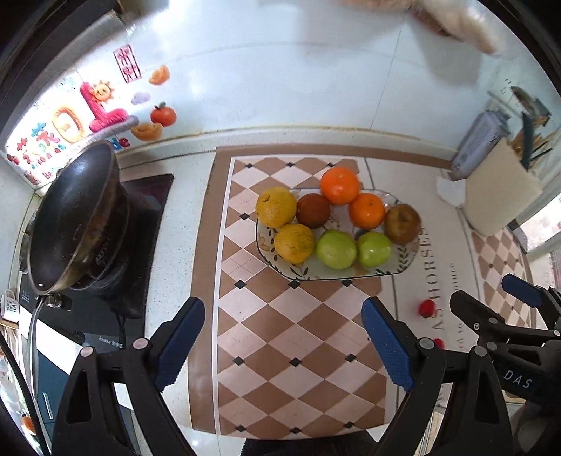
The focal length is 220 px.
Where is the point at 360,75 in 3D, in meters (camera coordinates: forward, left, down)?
(0.289, -0.143, -0.296)

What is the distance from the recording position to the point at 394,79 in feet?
0.929

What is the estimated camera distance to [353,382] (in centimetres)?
26.2

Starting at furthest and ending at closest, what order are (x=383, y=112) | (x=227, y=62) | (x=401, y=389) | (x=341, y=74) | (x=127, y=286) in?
(x=383, y=112) > (x=127, y=286) > (x=341, y=74) > (x=227, y=62) > (x=401, y=389)

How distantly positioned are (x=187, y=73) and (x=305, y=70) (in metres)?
0.210

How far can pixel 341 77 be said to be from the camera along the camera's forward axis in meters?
0.299

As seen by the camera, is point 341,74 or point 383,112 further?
point 383,112

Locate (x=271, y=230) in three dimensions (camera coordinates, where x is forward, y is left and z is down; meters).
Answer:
(0.352, 0.017, -0.012)

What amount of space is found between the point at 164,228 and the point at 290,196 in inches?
9.90

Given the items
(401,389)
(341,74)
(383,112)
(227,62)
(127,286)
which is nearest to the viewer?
(401,389)

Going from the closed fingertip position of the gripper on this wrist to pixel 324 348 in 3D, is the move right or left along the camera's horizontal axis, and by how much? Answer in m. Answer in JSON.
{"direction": "right", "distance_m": 0.063}

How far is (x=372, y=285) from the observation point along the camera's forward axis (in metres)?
0.325

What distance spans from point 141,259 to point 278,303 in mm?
266

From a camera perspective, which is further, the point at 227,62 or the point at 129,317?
the point at 129,317

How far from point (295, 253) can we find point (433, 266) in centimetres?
27.4

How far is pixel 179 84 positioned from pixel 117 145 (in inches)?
10.08

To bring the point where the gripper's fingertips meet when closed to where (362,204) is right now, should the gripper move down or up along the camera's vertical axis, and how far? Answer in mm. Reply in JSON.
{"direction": "up", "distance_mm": 88}

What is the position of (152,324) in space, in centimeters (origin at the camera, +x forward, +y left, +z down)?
(30.0, 22.3, 14.9)

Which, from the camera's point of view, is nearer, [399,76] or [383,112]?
[399,76]

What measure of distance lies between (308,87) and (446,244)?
0.413 metres

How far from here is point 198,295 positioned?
32.2 centimetres

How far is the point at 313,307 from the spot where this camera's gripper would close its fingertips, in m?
0.202

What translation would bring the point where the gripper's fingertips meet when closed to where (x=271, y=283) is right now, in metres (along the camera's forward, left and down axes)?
(0.200, 0.017, 0.036)

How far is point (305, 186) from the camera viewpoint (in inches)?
15.85

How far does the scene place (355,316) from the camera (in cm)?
30.6

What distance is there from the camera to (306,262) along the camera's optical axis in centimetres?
33.3

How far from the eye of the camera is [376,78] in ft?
0.950
